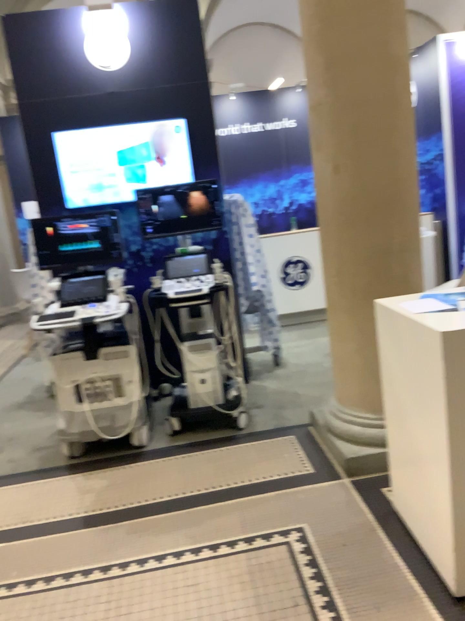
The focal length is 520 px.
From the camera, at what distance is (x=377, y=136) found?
255 cm

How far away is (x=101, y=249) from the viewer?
3428 millimetres

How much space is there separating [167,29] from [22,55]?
106cm

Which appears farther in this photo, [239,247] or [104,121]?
[239,247]

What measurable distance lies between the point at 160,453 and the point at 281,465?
0.80m

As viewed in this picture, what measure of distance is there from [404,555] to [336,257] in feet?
4.69

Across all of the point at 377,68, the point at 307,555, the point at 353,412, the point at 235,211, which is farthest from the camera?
the point at 235,211

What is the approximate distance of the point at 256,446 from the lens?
325 centimetres

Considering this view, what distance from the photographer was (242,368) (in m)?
4.39

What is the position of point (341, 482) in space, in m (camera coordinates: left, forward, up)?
(-0.57, 2.70, -0.93)

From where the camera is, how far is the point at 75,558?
232 cm

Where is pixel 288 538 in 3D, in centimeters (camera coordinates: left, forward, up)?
(-25, 228, -103)

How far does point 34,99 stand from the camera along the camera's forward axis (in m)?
3.79

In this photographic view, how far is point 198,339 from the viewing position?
3658 mm

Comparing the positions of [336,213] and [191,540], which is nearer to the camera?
[191,540]

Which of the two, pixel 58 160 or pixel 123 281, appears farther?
pixel 58 160

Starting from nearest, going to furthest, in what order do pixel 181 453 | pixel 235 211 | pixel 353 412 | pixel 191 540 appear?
pixel 191 540 → pixel 353 412 → pixel 181 453 → pixel 235 211

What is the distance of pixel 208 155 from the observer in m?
4.07

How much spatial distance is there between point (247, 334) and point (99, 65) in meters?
2.40

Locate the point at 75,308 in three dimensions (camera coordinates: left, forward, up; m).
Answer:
(0.98, 3.27, -0.03)

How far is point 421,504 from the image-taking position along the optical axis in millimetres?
1973

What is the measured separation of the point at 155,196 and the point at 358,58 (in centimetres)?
158

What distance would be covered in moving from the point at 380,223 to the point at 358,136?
44 cm
